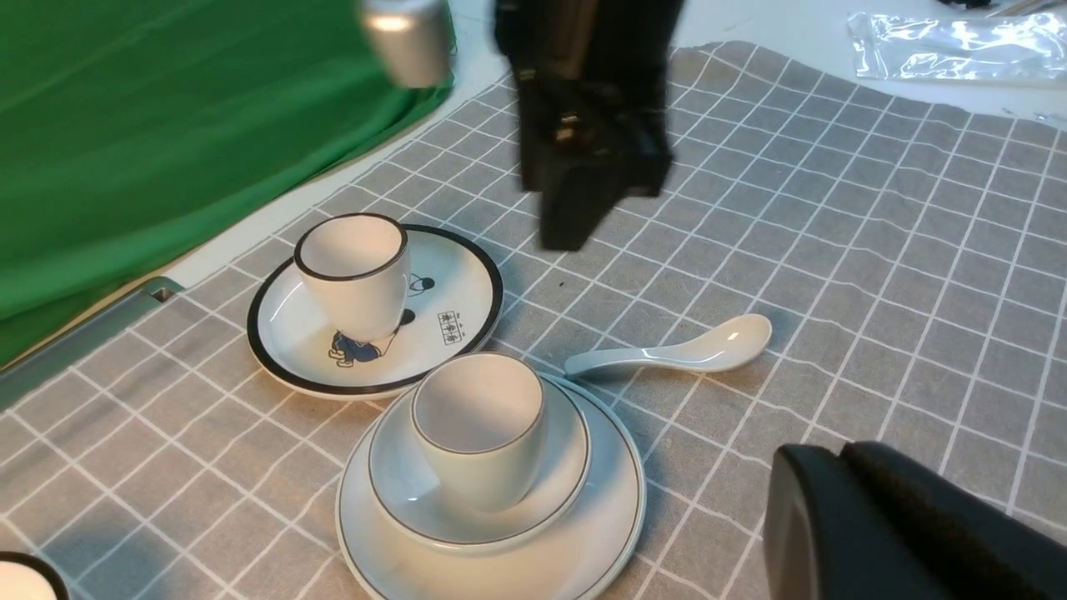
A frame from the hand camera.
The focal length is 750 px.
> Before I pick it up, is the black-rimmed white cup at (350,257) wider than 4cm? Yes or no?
yes
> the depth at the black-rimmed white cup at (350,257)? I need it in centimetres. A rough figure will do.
54cm
